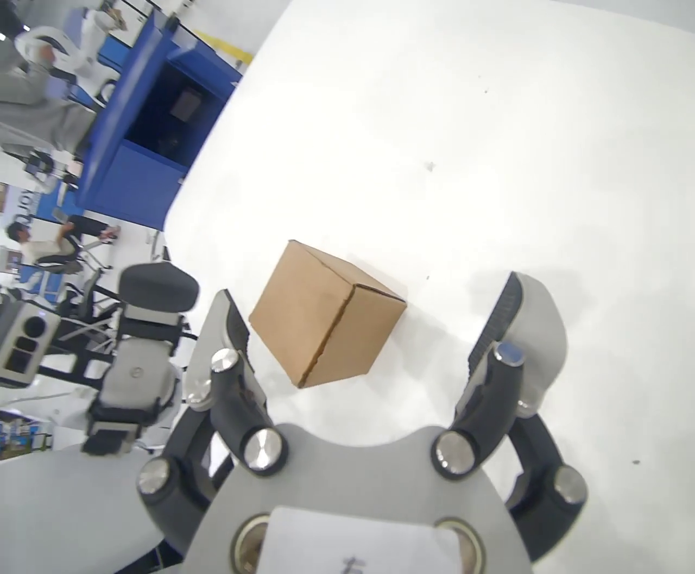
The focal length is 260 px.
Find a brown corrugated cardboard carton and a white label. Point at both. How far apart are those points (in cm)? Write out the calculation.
Brown corrugated cardboard carton: pixel (324, 317), depth ≈ 17.0 cm
White label: pixel (302, 541), depth ≈ 4.3 cm
Difference in the image plane ≈ 2.1 cm
Depth difference = 17.0 − 4.3 = 12.7 cm
Straight-line distance = √(difference in the image plane² + depth difference²) = √(2.1² + 12.7²) = 12.9 cm
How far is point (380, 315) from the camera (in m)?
0.202
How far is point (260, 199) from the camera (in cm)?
38.0
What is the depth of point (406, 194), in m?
0.249
